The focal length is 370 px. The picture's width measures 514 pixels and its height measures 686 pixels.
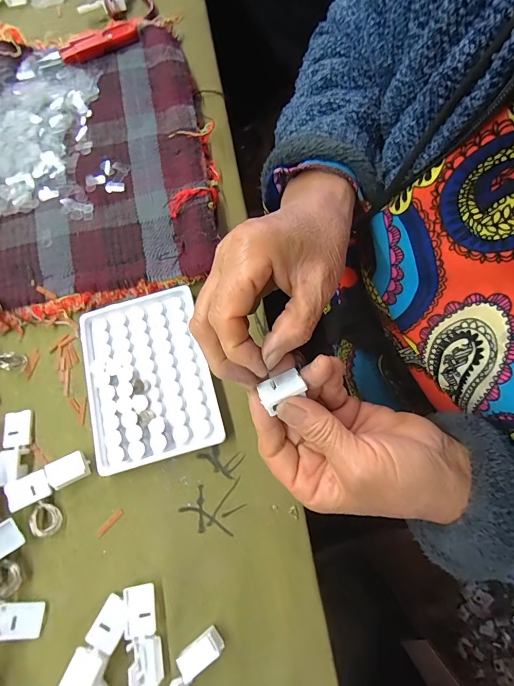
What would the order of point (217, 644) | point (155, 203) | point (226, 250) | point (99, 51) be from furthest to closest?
1. point (99, 51)
2. point (155, 203)
3. point (217, 644)
4. point (226, 250)

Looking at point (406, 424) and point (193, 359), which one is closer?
point (406, 424)

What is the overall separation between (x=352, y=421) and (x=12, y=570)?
0.249 meters

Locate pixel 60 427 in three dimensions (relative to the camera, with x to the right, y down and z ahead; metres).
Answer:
(-0.153, 0.066, 0.287)

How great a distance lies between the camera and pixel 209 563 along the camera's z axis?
251 mm

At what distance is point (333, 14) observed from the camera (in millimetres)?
299

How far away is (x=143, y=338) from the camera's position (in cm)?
29.8

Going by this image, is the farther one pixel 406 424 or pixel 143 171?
pixel 143 171

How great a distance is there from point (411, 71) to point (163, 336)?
24.1 centimetres

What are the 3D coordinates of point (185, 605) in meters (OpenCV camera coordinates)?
(-0.046, 0.171, 0.242)

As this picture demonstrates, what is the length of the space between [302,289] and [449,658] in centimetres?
97.8

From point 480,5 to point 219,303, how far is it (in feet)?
0.625

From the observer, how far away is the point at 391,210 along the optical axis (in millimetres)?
249

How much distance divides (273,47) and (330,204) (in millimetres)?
653

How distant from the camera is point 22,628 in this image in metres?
0.240

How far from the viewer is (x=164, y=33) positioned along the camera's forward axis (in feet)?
1.334

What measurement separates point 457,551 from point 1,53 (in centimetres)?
58.8

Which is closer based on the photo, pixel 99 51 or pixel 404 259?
pixel 404 259

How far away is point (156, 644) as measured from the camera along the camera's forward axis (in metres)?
0.233

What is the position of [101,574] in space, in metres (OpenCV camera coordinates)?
(-0.106, 0.157, 0.251)

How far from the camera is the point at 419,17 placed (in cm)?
21.8

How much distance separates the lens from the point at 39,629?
0.242 metres

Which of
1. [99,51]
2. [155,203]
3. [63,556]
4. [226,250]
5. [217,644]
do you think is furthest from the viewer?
[99,51]
